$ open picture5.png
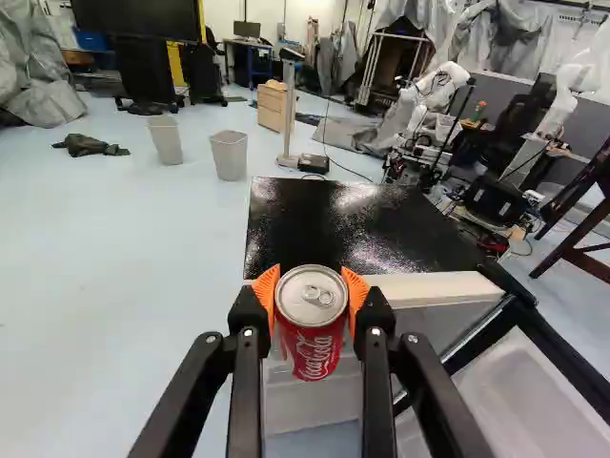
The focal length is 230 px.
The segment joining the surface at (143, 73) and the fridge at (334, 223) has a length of 437 centimeters.
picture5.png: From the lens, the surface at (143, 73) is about 319 centimeters away.
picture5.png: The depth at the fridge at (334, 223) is 49 centimeters.
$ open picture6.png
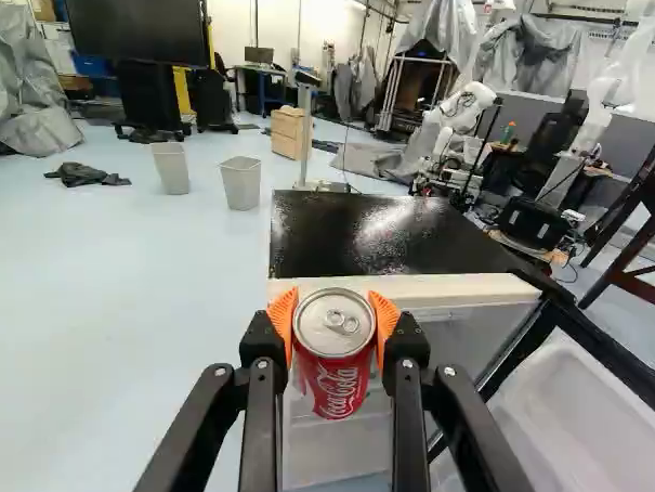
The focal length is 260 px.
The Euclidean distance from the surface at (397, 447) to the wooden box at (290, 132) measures 383 centimeters.
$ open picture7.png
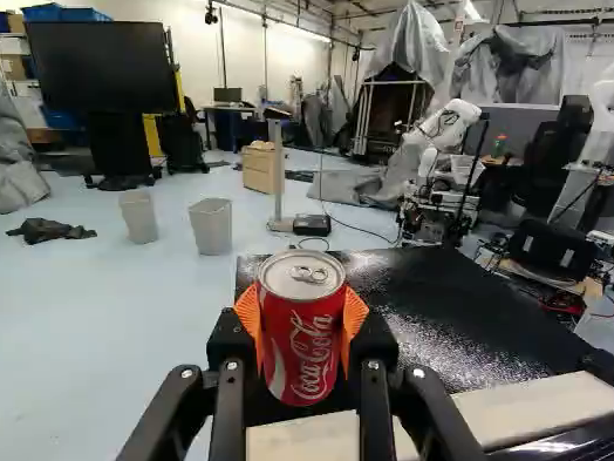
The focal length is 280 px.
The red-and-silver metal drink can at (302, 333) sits 17 centimeters from the camera.
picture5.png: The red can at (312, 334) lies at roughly 16 centimeters from the camera.
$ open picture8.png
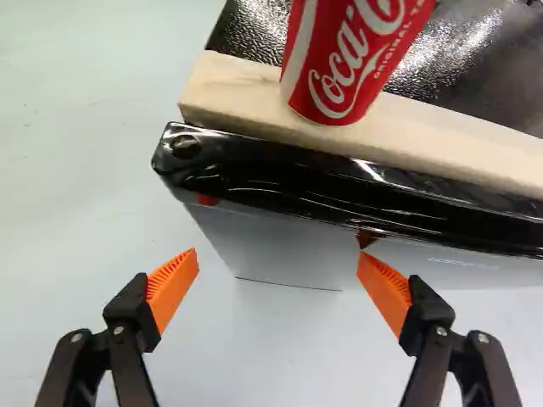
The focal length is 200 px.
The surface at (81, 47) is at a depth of 113 centimeters.
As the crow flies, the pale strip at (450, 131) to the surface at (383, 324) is 93 centimeters.
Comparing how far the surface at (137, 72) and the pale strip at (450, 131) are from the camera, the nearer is the pale strip at (450, 131).
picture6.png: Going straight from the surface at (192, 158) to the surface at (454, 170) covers 303 centimeters.
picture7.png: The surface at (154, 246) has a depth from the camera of 228 centimeters.
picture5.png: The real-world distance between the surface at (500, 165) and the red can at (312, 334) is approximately 276 centimeters.
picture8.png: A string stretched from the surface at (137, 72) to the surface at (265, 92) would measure 146 centimeters.
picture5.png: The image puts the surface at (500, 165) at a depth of 214 centimeters.
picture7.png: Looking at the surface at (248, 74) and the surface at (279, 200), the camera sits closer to the surface at (279, 200).
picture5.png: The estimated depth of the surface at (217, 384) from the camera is 12 centimeters.
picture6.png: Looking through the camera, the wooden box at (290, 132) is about 354 centimeters away.
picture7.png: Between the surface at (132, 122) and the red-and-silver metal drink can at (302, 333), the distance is 430 centimeters.
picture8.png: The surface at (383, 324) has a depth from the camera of 85 centimeters.
